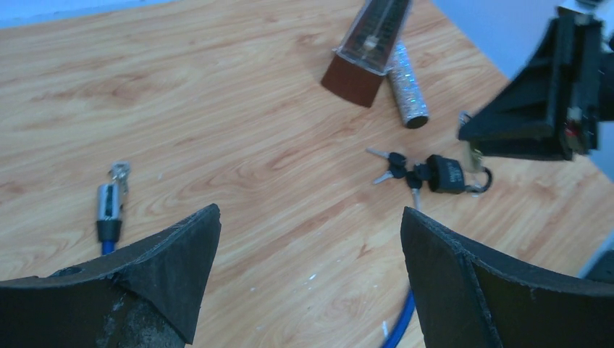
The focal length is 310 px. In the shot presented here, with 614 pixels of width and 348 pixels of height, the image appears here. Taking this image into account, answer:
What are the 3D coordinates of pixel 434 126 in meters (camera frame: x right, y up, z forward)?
(0.206, 0.086, 0.530)

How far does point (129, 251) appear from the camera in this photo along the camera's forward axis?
0.295ft

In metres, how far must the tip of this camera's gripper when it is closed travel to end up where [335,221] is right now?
0.262

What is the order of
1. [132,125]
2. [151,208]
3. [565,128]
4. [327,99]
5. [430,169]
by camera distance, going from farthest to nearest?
[327,99] → [430,169] → [132,125] → [151,208] → [565,128]

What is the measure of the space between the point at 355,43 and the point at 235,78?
0.186m

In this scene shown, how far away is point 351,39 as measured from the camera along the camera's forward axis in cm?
44.3

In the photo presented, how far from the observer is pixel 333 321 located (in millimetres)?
350

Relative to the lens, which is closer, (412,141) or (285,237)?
(285,237)

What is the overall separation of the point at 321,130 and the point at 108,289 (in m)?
0.418

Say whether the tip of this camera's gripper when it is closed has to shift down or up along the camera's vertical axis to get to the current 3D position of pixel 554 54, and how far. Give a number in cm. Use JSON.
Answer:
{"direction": "up", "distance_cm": 11.7}

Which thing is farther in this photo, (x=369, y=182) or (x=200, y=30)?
(x=200, y=30)

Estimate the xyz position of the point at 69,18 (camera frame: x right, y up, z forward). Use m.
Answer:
(-0.355, 0.232, 0.452)

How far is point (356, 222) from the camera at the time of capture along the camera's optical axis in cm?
41.4

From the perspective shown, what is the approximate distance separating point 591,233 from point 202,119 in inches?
24.97

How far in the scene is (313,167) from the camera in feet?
1.430

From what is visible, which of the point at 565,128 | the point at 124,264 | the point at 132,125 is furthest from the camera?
the point at 132,125

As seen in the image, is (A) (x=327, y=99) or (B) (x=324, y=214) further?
(A) (x=327, y=99)

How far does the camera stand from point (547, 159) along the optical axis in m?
0.295

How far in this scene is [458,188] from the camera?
17.82 inches

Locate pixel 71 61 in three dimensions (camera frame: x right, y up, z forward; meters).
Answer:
(-0.327, 0.156, 0.420)

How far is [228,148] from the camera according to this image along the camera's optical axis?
0.417m

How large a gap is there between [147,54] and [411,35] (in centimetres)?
49.3

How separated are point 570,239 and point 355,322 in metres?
0.389

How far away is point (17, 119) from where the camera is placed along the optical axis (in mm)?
367

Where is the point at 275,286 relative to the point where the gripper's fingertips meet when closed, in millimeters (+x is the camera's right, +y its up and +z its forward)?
(-41, -106, 204)

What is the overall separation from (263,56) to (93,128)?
10.52 inches

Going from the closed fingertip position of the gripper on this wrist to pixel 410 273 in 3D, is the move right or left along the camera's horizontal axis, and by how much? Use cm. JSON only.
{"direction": "right", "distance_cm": 4.3}
